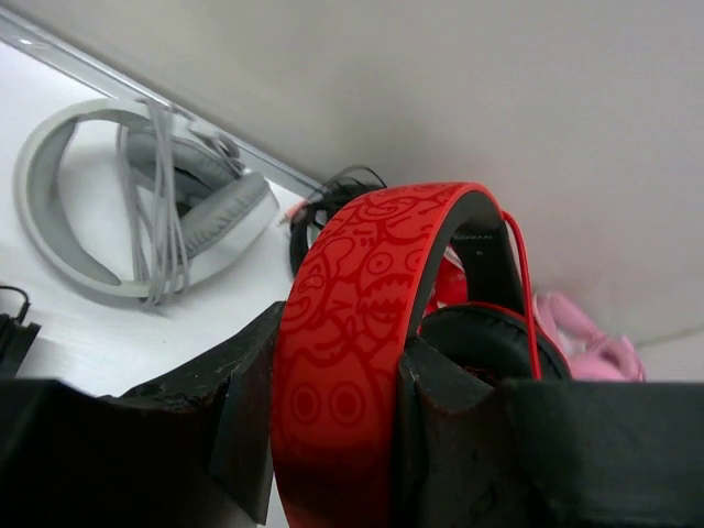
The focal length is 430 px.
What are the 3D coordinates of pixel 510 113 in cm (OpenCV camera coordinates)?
(17.4, -16.9, 47.0)

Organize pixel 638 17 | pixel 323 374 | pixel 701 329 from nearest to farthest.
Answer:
pixel 323 374 < pixel 638 17 < pixel 701 329

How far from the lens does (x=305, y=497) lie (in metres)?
0.101

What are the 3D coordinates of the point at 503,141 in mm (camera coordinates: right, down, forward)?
(176, -147, 501)

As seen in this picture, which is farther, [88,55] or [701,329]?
[701,329]

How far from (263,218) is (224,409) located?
0.330m

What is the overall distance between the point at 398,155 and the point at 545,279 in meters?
0.352

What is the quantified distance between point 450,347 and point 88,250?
1.070 ft

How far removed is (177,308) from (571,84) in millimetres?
446

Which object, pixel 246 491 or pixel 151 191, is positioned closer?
pixel 246 491

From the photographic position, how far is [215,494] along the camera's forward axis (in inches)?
2.66

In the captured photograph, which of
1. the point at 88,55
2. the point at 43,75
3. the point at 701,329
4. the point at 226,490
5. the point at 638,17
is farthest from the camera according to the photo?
the point at 701,329

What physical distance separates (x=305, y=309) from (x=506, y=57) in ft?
1.359

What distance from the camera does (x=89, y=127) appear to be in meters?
0.425

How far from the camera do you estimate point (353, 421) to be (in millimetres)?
93

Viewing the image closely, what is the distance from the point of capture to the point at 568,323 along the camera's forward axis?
2.347 feet

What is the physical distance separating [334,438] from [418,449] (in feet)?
0.099

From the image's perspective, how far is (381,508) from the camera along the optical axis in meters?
0.093

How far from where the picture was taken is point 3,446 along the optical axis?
31mm

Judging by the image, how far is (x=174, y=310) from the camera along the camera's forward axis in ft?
1.317

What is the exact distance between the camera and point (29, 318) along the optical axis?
33.4cm

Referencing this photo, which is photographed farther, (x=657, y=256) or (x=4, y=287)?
(x=657, y=256)

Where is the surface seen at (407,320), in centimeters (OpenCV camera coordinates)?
(1.2, 1.2, 9.6)
